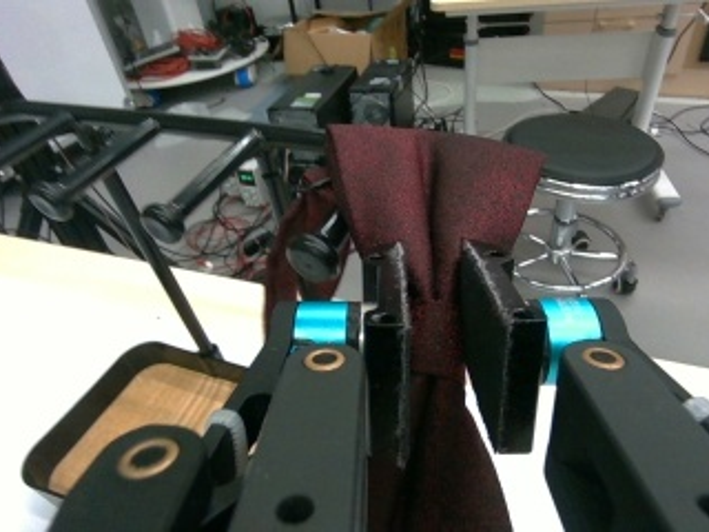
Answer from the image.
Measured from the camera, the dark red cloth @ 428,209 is 12.4 cm away.
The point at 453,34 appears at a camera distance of 244.5 cm.
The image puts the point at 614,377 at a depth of 6.2 cm.
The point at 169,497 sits 4.9 cm from the camera.
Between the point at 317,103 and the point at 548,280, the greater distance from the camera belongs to the point at 317,103.
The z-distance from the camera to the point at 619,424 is 5.5 cm.
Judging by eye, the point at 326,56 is 233.2 cm from the camera.
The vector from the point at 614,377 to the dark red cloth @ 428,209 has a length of 7.0 cm.
